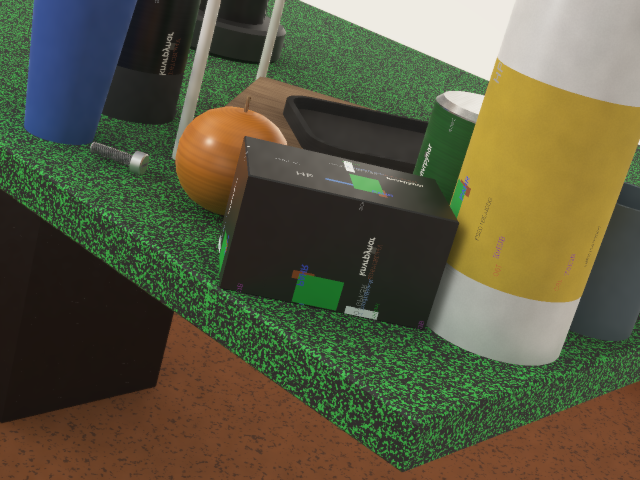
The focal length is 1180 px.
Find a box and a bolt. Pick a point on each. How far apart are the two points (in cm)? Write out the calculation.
Box: at (334, 234), depth ≈ 64.4 cm
Bolt: at (133, 162), depth ≈ 78.2 cm
Gap in the image plane ≈ 14.0 cm
Depth gap = 78.2 − 64.4 = 13.8 cm
Distance = √(gap in the image plane² + depth gap²) = √(14.0² + 13.8²) = 19.7 cm
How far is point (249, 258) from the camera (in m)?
0.645
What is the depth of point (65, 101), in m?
0.795
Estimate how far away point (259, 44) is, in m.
1.183
